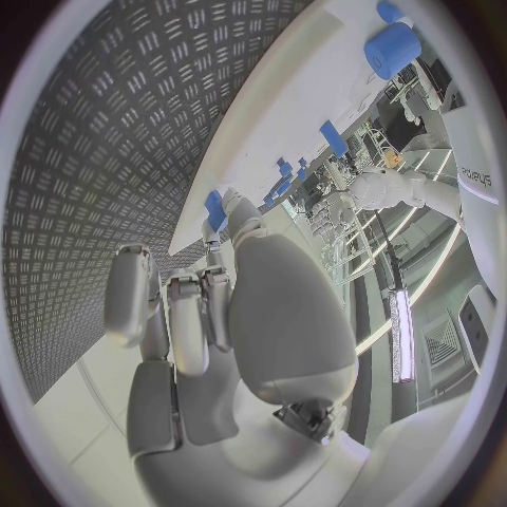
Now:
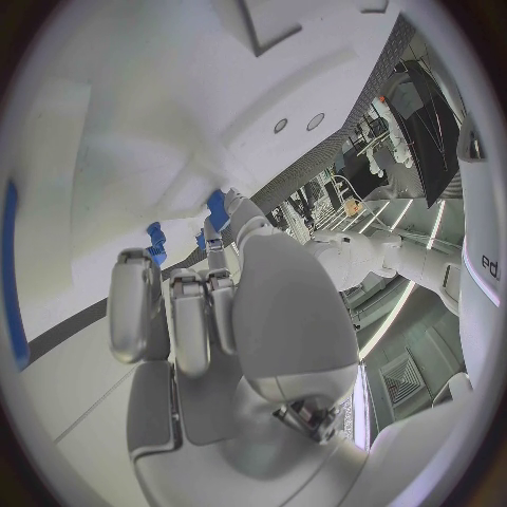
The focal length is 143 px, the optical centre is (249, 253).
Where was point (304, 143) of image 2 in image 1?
[355, 117]
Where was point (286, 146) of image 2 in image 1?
[348, 120]
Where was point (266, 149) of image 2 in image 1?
[342, 123]
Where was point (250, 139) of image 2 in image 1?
[341, 121]
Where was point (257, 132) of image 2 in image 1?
[343, 119]
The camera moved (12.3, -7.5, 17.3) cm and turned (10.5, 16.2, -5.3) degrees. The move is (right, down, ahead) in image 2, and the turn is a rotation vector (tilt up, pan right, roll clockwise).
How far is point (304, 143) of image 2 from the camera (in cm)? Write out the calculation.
Match in image 1: (355, 117)
Lens distortion: too large to triangulate
Depth by eye: about 15.0 cm
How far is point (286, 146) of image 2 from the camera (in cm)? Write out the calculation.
Match in image 1: (348, 120)
Lens distortion: too large to triangulate
Depth by eye: about 13.5 cm
